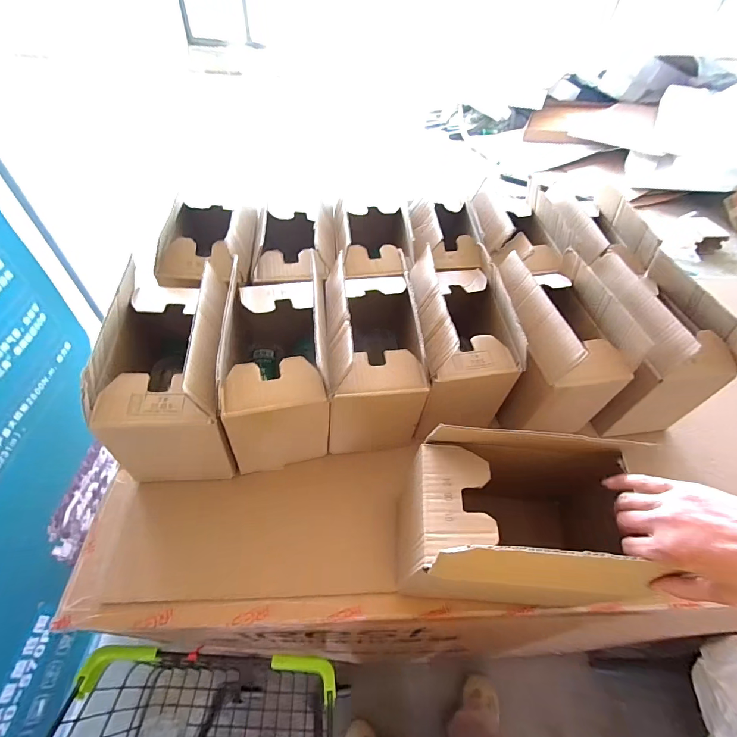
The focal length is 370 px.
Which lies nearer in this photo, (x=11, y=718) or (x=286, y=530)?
(x=286, y=530)

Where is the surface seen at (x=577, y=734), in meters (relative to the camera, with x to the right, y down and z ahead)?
(0.563, 0.987, 1.003)

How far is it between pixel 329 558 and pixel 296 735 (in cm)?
36.9

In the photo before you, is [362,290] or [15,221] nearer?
[362,290]

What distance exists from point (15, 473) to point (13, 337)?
24.8 centimetres

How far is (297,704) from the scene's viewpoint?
25.07 inches

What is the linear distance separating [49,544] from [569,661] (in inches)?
52.53

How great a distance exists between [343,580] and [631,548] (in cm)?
33.2

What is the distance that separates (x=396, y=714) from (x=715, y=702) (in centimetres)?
67.8

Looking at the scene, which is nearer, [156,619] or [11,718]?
[156,619]

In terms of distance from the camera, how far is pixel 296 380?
0.463 metres

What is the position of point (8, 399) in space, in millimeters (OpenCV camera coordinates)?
(-630, 54, 652)

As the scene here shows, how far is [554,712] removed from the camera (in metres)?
1.042

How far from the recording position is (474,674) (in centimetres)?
100.1

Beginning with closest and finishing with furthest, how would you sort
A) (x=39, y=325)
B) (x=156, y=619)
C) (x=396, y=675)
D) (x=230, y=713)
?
(x=156, y=619), (x=230, y=713), (x=39, y=325), (x=396, y=675)

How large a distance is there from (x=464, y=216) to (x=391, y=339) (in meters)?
0.309

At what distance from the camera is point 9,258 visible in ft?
2.074

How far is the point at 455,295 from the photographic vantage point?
60.7cm

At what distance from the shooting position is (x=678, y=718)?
38.85 inches

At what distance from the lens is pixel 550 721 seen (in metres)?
1.041

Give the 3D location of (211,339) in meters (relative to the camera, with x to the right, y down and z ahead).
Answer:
(-0.184, -0.035, 0.438)

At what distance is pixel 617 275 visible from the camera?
1.893 feet

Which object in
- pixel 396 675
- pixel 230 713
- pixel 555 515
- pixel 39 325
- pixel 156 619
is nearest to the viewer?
pixel 156 619
